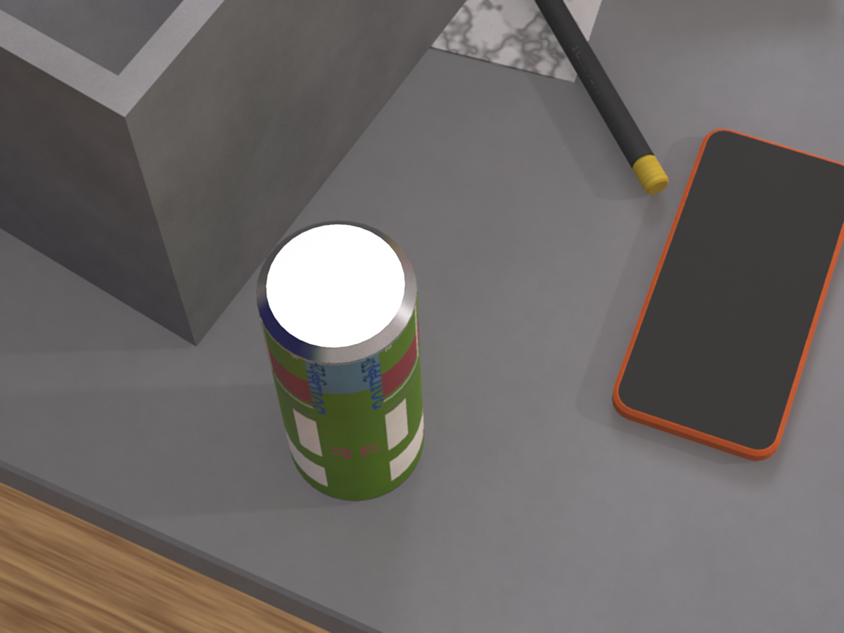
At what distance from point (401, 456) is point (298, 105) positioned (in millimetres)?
142

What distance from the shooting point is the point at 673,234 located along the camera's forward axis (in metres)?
0.726

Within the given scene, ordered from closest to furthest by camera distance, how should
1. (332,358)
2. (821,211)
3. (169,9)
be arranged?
(332,358) → (821,211) → (169,9)

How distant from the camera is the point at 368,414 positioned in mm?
609

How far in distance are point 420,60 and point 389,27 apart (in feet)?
0.181

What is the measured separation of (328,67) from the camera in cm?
68.9

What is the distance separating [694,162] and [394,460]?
19.2 cm

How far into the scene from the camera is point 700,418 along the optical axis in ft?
2.259

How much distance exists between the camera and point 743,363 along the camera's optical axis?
69.9 cm

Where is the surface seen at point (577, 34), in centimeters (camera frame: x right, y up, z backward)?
(6.8, 12.3, -76.6)

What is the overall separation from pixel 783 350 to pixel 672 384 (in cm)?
4.7

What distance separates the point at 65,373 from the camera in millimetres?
712

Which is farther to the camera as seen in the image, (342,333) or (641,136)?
(641,136)

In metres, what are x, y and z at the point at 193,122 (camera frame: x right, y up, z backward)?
(-0.079, 0.067, -0.608)

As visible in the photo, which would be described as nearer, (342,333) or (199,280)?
(342,333)

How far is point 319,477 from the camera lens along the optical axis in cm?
66.7

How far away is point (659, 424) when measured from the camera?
690 mm

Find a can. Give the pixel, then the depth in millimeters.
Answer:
(344, 356), 567 millimeters
